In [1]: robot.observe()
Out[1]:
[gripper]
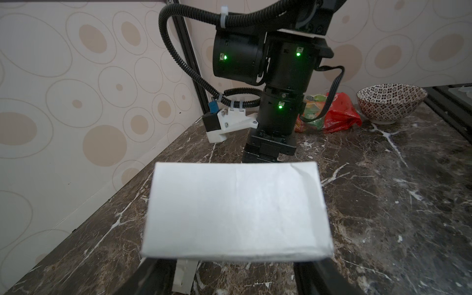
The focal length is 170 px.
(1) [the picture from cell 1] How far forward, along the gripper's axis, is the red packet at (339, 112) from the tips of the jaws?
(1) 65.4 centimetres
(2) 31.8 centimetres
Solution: 2
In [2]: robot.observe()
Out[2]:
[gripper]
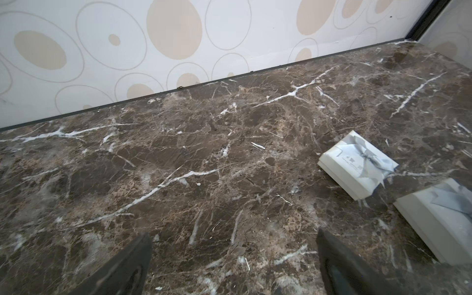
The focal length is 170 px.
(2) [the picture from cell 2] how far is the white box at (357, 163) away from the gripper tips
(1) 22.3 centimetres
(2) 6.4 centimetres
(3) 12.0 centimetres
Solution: 1
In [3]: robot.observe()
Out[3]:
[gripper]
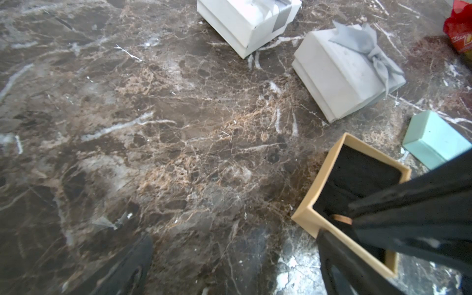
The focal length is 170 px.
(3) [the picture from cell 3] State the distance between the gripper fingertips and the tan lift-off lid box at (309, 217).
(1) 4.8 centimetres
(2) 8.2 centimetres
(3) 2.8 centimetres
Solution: 1
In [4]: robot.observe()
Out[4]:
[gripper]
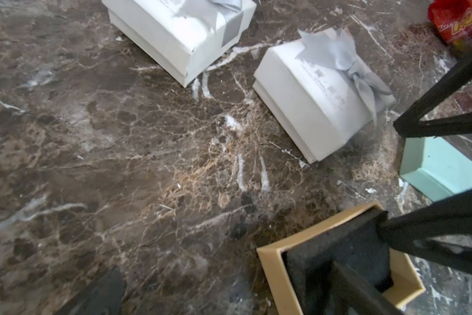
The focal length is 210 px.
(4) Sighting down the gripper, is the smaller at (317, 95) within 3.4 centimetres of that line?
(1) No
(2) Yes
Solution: 1
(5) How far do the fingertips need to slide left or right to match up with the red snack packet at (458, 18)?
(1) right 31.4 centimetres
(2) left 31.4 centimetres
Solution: 1
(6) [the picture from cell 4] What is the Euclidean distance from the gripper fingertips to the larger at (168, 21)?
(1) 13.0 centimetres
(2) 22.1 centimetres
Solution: 1
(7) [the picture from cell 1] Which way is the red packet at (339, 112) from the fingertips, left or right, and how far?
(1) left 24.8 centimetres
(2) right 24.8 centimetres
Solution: 2
